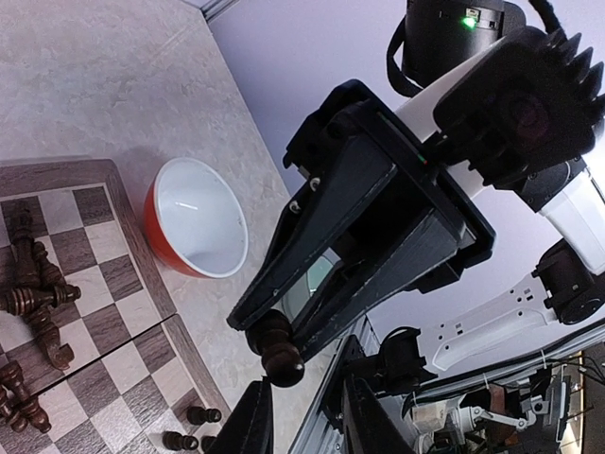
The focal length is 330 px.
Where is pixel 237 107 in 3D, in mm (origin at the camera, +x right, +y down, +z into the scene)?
(-117, -213, 559)

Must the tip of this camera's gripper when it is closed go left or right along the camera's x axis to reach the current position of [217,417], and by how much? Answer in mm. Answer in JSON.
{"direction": "left", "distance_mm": 65}

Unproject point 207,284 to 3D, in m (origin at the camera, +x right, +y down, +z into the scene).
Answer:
(-0.101, 0.059, 0.339)

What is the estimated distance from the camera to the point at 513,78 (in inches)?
2.53

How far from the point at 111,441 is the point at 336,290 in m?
0.180

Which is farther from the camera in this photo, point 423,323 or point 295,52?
point 423,323

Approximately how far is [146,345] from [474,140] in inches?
9.42

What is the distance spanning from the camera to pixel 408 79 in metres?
0.178

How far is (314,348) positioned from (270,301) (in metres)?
0.021

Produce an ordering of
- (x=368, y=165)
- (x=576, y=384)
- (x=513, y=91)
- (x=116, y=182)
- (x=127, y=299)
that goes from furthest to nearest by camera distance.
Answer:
(x=576, y=384)
(x=116, y=182)
(x=127, y=299)
(x=368, y=165)
(x=513, y=91)

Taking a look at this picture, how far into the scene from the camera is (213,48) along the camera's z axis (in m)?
0.560

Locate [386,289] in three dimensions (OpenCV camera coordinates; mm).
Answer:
(27, 21, 108)

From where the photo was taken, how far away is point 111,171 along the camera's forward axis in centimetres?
24.7

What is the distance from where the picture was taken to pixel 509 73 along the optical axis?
0.064 m

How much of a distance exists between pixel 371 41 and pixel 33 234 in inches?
24.47

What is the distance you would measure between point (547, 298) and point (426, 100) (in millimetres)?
352

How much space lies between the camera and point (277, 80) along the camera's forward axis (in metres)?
0.644

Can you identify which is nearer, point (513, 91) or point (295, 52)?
point (513, 91)

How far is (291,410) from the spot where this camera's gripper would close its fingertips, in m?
0.326

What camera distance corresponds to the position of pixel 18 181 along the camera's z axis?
6.57 inches

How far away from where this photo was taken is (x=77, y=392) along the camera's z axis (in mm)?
155

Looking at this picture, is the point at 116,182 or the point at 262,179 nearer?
the point at 116,182

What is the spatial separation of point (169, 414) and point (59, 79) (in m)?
0.314

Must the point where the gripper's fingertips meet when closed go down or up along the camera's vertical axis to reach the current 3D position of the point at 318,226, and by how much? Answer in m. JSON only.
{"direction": "up", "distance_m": 0.051}

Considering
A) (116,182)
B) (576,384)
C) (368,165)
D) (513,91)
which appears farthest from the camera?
(576,384)

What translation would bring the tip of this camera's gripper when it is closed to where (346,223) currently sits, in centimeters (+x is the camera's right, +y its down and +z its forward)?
(1.3, -5.2, 1.5)

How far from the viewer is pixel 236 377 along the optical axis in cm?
31.8
